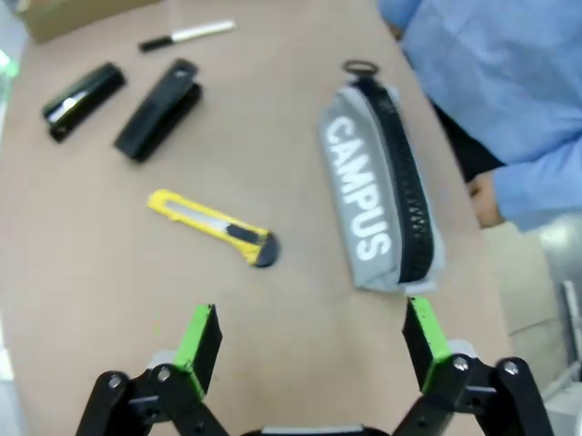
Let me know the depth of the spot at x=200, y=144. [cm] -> 36.4 cm
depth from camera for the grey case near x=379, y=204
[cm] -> 30.2 cm
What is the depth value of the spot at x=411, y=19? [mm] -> 460 mm
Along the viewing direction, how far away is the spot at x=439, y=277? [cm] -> 34.4 cm
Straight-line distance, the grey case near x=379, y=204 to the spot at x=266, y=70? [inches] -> 9.2 in
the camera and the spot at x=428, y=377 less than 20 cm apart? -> yes
